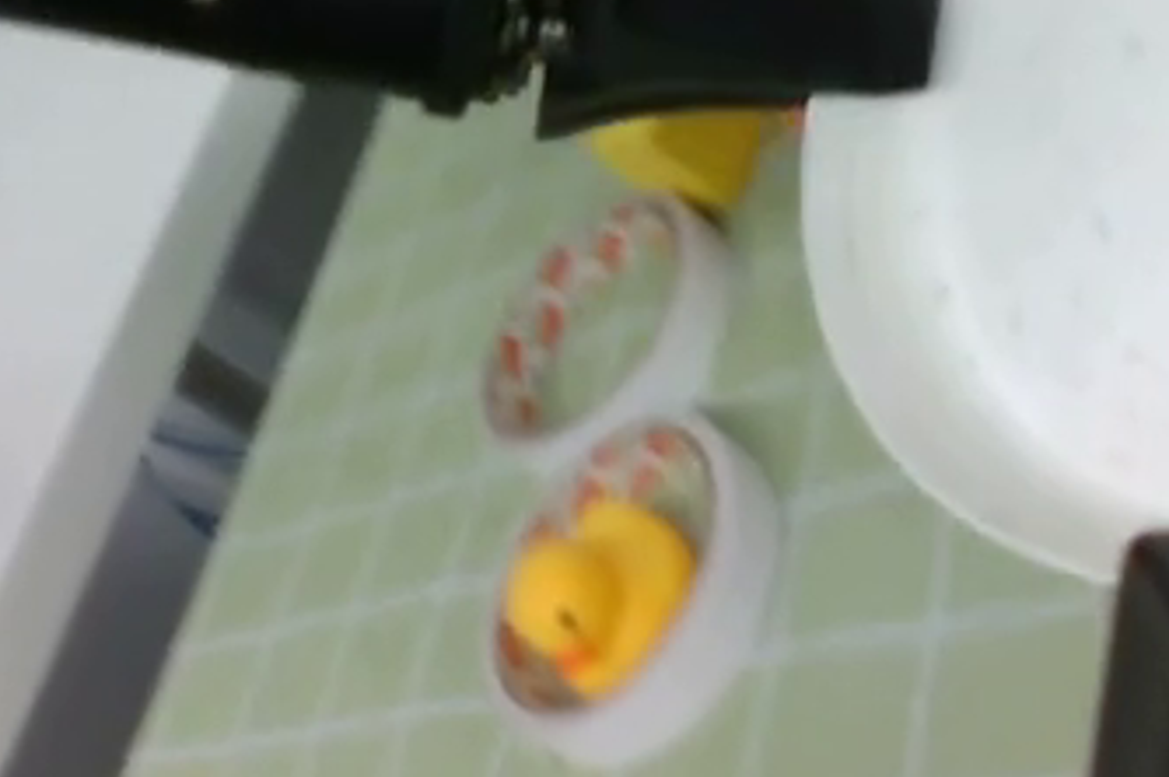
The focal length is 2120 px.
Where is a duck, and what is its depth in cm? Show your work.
Position in the image: (600, 593)
Edge pixels: (539, 653), (663, 520)
Apparent span = sqrt((663 - 539)^2 + (653 - 520)^2) = 182 px
Actual span: about 4.4 cm
Distance = focal length * actual span / apparent span = 2120 * 4.4 / 182 = 51.3 cm
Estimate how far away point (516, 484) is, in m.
0.594
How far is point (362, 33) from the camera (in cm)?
36.5
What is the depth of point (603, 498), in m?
0.550
